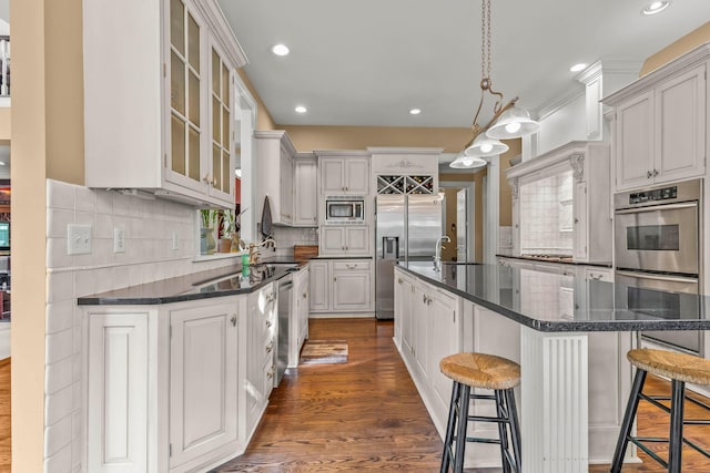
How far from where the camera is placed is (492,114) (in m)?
5.54

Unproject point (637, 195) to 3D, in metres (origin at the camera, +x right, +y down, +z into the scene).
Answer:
(2.42, -0.35, 3.09)

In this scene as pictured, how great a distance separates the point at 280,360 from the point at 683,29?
187 inches

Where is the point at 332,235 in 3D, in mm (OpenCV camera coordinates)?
(-355, -17, 5621)

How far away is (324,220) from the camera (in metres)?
5.62

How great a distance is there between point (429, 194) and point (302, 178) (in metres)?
2.04

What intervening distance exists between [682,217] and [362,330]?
131 inches

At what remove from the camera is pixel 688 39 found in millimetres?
3504

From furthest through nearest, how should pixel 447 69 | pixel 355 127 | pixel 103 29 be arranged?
pixel 355 127 → pixel 447 69 → pixel 103 29

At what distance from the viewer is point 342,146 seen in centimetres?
606

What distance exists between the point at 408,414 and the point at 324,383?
2.55 ft

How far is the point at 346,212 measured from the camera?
5.68 metres

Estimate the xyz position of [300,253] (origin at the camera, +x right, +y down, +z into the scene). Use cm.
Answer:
(-86, 26, 562)

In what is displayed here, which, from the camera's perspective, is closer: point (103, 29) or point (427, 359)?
point (103, 29)

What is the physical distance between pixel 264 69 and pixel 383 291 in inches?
130

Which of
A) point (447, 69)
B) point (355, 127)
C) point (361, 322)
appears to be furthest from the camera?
point (355, 127)

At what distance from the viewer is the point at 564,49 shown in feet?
12.2

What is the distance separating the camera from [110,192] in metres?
1.75

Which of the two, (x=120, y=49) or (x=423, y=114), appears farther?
(x=423, y=114)

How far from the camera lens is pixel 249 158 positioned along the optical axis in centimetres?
453

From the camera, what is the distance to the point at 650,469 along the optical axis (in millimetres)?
1744

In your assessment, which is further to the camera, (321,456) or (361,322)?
(361,322)

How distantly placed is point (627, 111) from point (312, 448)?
12.0ft
